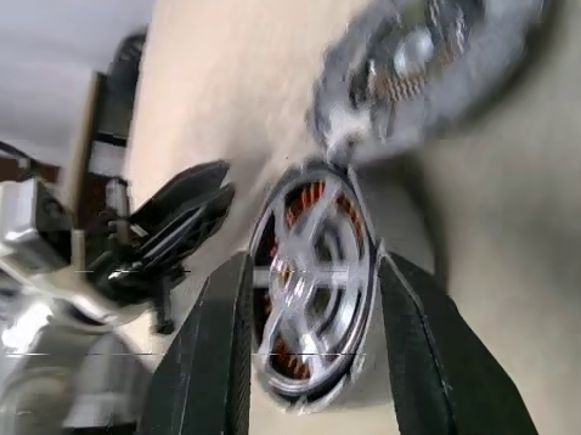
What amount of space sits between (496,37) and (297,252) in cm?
9.2

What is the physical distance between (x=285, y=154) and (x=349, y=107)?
85 millimetres

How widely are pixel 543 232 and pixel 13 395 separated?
0.311 m

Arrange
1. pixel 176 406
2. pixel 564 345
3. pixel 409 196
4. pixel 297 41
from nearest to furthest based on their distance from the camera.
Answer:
pixel 176 406 → pixel 564 345 → pixel 409 196 → pixel 297 41

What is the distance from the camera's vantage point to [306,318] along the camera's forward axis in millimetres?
161

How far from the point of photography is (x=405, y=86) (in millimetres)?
147

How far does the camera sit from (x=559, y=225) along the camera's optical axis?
0.374ft

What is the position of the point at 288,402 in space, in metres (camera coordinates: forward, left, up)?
(0.160, 0.001, -0.061)

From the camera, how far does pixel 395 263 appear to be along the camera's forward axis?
0.096m

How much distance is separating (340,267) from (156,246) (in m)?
0.148

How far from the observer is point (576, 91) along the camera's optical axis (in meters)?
0.112

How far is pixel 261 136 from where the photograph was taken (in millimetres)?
277

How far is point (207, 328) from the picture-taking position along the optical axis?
0.248ft

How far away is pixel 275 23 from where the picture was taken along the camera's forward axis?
11.35 inches

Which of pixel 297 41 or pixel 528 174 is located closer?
pixel 528 174

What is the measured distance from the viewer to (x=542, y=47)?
0.399ft

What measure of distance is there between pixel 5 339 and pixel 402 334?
295 millimetres

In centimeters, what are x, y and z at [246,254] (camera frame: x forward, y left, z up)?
(9.8, 0.9, -0.7)

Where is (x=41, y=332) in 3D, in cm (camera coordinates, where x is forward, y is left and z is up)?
(29.1, 15.5, -7.2)

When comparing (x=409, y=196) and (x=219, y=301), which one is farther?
(x=409, y=196)

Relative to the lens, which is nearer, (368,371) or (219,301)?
(219,301)

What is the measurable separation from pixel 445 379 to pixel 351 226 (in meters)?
0.083

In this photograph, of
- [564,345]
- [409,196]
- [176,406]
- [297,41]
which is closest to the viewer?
[176,406]
